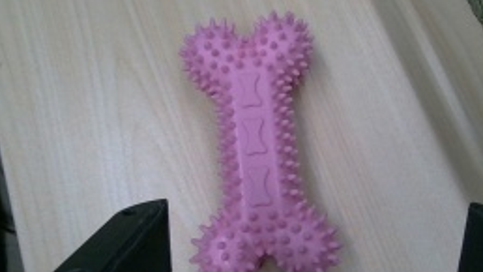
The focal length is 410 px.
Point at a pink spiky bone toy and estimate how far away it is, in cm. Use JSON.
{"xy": [246, 70], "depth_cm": 17.1}
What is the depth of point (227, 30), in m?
0.18
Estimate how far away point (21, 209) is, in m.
0.19
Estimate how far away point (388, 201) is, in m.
0.18
